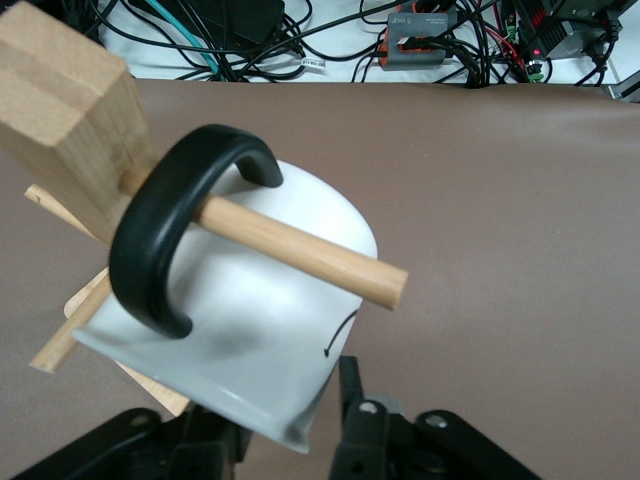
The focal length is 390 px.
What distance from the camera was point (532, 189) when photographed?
1.792 ft

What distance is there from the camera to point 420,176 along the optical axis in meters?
0.509

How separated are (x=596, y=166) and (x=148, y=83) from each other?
25.34 inches

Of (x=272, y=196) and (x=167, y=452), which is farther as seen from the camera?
(x=272, y=196)

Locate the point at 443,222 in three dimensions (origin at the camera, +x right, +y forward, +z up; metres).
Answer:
(0.154, 0.496, 0.028)

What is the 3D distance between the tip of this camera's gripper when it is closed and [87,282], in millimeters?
312

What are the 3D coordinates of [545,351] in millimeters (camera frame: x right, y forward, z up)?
(275, 476, -133)

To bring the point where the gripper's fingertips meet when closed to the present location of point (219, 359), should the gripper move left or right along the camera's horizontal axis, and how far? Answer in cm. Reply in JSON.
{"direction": "left", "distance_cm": 2.1}

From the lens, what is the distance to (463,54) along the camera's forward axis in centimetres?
54.7

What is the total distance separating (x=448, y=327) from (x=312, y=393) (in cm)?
36.2

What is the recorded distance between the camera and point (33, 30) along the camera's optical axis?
80 mm

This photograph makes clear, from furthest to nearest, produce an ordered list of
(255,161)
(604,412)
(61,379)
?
(604,412) → (61,379) → (255,161)

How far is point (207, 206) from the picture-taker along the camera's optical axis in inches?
3.95

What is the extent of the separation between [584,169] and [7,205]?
0.741 meters

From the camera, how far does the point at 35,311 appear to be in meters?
0.364

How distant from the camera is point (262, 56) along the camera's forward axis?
50.1 cm

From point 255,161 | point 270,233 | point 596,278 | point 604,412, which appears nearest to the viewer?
point 270,233

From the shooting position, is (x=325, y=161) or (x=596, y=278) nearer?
(x=325, y=161)

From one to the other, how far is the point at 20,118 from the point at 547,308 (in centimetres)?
55.6

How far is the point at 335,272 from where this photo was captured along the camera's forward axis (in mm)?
91

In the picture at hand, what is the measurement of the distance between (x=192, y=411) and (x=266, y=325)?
0.112 ft

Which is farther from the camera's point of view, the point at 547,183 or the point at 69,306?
the point at 547,183

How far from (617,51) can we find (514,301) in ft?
1.763

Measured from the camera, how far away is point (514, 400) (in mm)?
448

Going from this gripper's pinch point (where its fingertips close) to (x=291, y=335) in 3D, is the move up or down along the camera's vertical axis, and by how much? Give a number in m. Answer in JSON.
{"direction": "up", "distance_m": 0.032}

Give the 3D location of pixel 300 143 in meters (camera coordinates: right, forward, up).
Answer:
(-0.028, 0.482, 0.125)

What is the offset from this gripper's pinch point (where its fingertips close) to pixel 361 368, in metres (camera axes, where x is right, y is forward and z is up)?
(0.052, 0.254, -0.072)
